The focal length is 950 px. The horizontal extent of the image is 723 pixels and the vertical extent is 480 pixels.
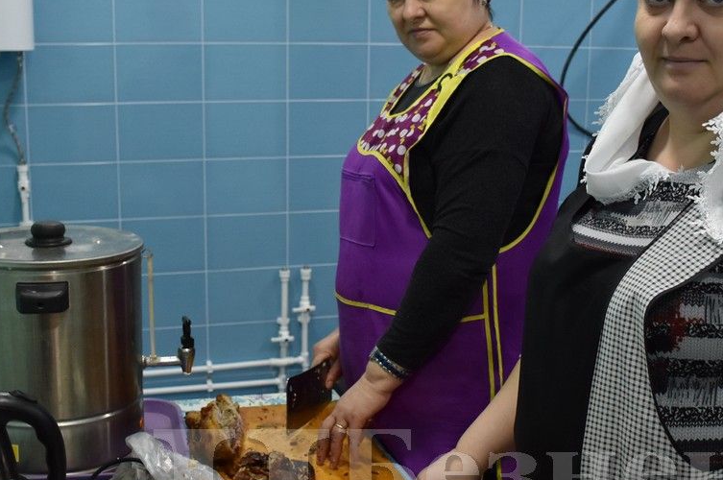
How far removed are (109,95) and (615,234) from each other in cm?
213

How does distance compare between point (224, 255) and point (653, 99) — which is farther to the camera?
point (224, 255)

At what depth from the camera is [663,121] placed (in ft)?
4.07

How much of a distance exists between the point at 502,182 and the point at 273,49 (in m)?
1.61

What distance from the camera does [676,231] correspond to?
1.05 meters

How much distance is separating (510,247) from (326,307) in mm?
1623

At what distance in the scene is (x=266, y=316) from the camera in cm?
321

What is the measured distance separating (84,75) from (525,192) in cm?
167

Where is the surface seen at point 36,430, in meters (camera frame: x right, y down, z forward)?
(-0.38, 0.22, 1.11)

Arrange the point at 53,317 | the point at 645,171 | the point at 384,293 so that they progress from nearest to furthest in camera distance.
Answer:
the point at 645,171, the point at 53,317, the point at 384,293

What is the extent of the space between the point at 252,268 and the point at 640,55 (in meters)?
2.14

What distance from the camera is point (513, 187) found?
1.61 metres

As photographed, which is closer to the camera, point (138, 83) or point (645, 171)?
point (645, 171)

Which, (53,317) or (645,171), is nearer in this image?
(645,171)

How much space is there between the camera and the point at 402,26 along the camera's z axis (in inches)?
70.4

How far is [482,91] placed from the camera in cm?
165

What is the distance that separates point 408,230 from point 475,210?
18 centimetres

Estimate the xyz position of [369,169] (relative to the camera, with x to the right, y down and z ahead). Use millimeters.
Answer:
(14, -130, 1774)

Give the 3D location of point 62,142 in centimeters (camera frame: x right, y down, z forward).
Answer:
(-91, -30, 291)

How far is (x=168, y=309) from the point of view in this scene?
312 centimetres

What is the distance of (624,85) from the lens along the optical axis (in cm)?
129

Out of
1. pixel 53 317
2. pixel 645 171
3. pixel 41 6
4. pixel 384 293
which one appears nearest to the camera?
pixel 645 171

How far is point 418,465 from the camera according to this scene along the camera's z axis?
5.55ft
